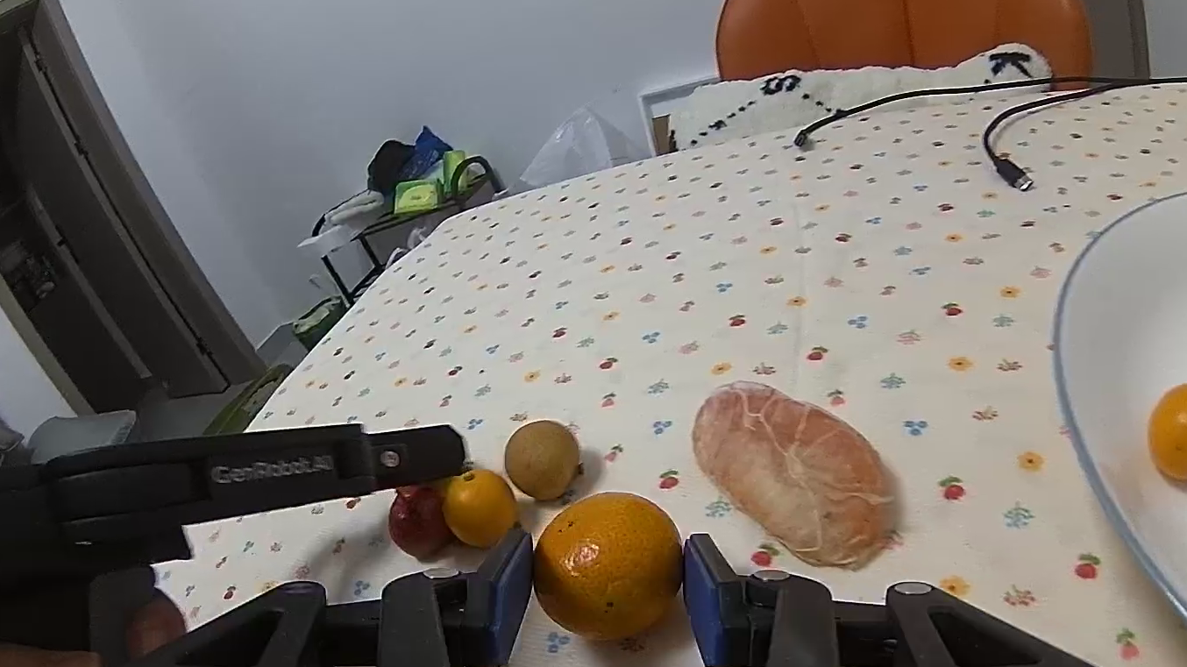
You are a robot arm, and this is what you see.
Question: If the gripper is at the image centre, which way, left or right, must it move in the image to reach the peeled pomelo segment?
Answer: right

Question: Which border of the image, left or right, is farther from the white plate at <1119, 301>?
Answer: left

Question: To get the peeled pomelo segment out of the picture by the longest sideways route, do I slide it right or left?
Answer: left

